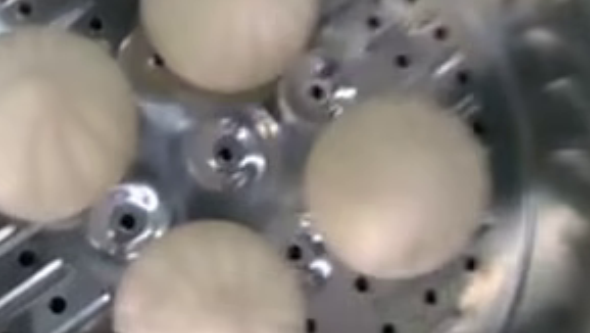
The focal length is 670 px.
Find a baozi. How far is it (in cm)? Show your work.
Pixel: (209, 315)
Opposite edges: (115, 315), (307, 315)
Apparent size = 307 − 115 = 192 px
Actual size ≈ 7.1 cm
Depth = focal length × actual size ÷ apparent size = 670 × 7.1 ÷ 192 = 24.8 cm
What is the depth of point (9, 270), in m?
0.276
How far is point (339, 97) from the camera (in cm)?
30.2
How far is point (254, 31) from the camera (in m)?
0.266
